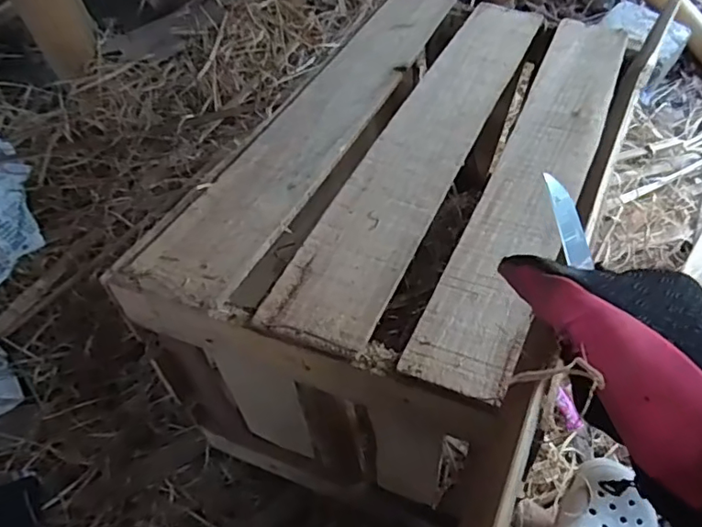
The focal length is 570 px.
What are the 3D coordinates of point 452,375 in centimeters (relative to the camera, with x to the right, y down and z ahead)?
(7.5, 8.1, 40.7)

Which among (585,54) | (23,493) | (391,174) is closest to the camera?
(391,174)

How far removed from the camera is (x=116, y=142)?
3.723 feet

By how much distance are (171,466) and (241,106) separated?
681 mm

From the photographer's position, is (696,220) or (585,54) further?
(696,220)

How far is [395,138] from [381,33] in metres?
0.236

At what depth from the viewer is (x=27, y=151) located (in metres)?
1.136

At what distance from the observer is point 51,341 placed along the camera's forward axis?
39.08 inches

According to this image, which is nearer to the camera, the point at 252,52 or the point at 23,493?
the point at 23,493

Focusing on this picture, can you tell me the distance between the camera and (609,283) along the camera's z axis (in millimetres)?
244

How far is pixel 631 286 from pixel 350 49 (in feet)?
1.913

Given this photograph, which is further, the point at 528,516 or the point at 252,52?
the point at 252,52

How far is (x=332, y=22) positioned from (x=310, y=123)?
799 mm

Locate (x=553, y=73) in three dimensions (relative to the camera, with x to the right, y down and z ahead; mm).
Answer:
(253, -236, 678)

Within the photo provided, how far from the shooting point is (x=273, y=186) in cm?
56.0

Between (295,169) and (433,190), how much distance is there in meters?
0.138

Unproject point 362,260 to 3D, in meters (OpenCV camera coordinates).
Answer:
(0.012, -0.003, 0.488)

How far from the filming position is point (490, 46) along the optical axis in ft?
2.347

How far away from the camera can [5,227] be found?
102.2 centimetres

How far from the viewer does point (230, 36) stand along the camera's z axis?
124.0cm

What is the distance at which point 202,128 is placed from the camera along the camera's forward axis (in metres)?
1.147

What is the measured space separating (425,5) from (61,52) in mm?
811

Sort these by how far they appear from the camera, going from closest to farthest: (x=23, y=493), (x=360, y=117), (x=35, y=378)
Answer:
(x=360, y=117), (x=23, y=493), (x=35, y=378)
